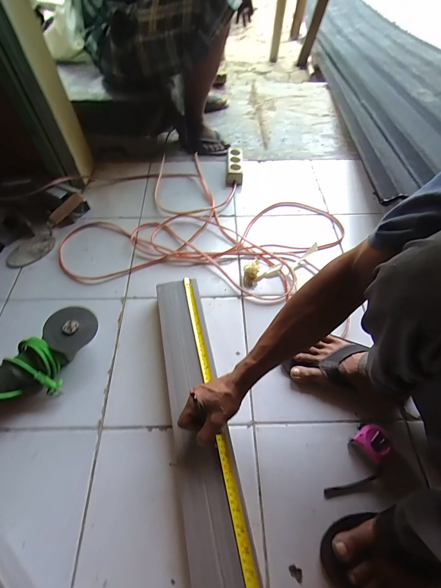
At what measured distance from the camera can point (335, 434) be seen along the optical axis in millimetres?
524

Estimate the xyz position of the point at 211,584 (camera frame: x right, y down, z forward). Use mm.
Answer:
(-14, 416, 378)

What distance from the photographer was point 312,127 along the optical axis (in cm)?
118.5

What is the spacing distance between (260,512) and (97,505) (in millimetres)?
281

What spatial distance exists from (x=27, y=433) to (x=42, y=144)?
728mm

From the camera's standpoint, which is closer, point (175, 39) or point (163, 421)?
point (163, 421)

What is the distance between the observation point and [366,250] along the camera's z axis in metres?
0.317

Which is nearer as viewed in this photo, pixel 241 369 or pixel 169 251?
pixel 241 369

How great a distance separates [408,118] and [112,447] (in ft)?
4.393

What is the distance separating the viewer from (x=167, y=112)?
3.007 ft

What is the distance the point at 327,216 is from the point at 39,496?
0.975 m

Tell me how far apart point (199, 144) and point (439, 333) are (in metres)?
1.053

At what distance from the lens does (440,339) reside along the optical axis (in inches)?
8.39

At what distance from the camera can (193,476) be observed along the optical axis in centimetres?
43.7

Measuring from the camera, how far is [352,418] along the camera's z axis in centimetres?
53.6

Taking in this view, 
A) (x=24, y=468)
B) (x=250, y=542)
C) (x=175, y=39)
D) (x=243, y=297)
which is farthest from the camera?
(x=175, y=39)

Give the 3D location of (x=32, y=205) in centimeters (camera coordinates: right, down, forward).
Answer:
(-54.7, -25.7, 77.5)

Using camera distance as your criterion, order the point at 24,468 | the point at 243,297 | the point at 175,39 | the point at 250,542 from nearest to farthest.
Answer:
the point at 250,542
the point at 24,468
the point at 243,297
the point at 175,39

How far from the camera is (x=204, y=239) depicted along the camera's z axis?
0.780m

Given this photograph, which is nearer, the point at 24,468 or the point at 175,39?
the point at 24,468

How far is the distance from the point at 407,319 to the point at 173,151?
110.2cm

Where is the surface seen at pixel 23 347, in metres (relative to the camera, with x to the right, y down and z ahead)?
(-0.404, 0.110, 0.542)

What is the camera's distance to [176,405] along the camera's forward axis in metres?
0.520
